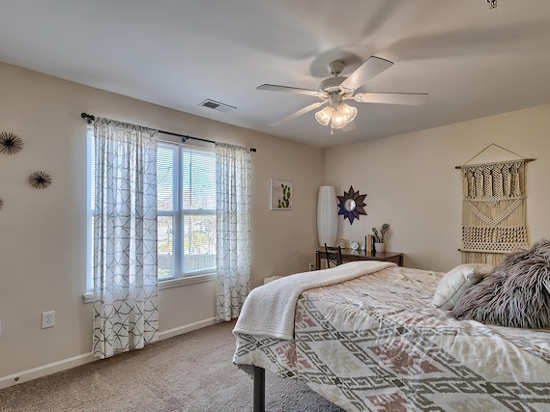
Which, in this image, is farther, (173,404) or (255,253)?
(255,253)

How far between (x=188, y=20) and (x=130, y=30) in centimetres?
39

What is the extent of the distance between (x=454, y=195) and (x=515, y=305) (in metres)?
2.71

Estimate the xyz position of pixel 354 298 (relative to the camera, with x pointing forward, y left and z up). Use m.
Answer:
(1.73, -0.46, -0.54)

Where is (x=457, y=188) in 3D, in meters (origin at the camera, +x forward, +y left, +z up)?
(3.64, -2.25, 0.21)

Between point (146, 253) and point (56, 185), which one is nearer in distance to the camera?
point (56, 185)

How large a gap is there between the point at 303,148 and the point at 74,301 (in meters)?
3.52

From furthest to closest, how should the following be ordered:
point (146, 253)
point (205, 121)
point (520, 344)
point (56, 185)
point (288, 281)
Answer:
point (205, 121) > point (146, 253) > point (56, 185) > point (288, 281) > point (520, 344)

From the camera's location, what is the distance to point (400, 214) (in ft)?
13.5

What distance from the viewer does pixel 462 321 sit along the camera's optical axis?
138 cm

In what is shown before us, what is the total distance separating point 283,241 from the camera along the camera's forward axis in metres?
4.34

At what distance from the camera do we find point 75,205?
2.51 meters

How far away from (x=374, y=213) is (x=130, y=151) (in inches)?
131

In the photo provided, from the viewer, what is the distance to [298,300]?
5.74 ft

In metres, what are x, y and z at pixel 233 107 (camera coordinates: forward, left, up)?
(3.12, 0.44, 1.05)

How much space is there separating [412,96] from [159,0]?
5.46 ft

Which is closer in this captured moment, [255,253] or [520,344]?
[520,344]

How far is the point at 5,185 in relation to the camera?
2.19 meters

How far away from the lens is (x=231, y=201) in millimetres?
3570

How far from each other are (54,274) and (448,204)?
13.9 feet

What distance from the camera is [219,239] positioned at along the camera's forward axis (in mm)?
3488

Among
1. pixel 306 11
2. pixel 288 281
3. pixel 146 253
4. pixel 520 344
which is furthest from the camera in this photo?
pixel 146 253

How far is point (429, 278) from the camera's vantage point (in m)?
2.26
